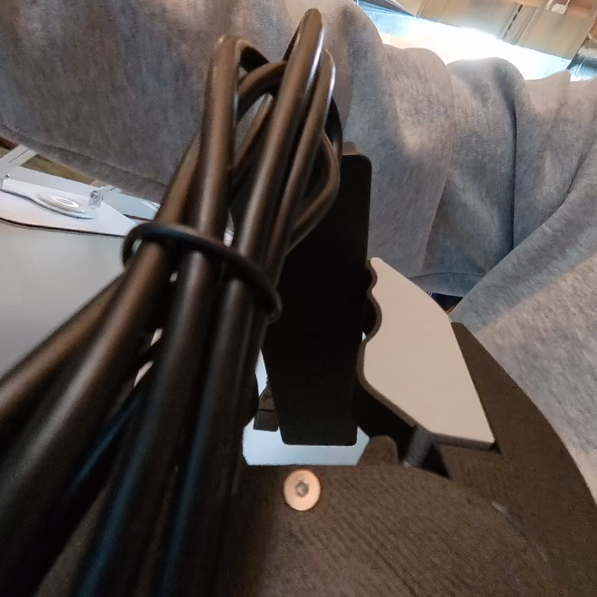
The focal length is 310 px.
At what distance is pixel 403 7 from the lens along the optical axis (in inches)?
87.99

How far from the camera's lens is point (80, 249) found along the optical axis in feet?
1.24

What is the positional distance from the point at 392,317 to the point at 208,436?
0.206 ft

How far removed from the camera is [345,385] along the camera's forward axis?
0.14 meters

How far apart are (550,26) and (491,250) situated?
116.33 inches

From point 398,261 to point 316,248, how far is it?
16.1 centimetres

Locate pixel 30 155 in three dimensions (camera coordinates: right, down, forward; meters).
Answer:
(-0.327, -0.178, 0.377)

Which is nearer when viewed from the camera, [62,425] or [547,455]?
[62,425]

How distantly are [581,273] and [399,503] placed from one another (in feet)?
0.82

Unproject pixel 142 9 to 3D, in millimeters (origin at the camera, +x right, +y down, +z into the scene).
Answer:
(-65, -122, 124)

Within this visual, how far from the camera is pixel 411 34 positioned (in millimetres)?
2420

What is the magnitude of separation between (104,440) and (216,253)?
34 millimetres

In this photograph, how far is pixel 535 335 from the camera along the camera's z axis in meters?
0.22

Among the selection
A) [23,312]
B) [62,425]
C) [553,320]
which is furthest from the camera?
[23,312]

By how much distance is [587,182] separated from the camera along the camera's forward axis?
0.21m

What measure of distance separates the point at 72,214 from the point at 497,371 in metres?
0.54

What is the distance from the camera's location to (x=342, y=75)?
171 mm

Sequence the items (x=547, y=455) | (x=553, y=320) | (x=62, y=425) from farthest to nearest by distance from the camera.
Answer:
1. (x=553, y=320)
2. (x=547, y=455)
3. (x=62, y=425)

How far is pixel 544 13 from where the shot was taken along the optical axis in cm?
194.4

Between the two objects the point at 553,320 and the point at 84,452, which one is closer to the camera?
the point at 84,452

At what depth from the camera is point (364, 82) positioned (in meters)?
0.18

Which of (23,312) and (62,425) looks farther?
(23,312)

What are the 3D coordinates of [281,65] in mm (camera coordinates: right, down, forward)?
(-4, -60, 75)
